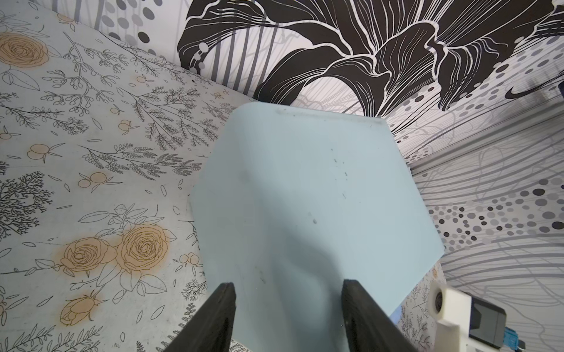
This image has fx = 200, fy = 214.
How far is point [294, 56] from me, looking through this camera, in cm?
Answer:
Its depth is about 30.0 cm.
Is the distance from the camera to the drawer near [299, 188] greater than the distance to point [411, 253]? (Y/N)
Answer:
N
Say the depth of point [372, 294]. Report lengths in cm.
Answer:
That's 10.6 cm.
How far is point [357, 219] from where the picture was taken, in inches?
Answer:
Approximately 4.8 in.
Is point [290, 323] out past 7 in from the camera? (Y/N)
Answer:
N
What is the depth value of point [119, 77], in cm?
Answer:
Estimated at 23.6 cm.
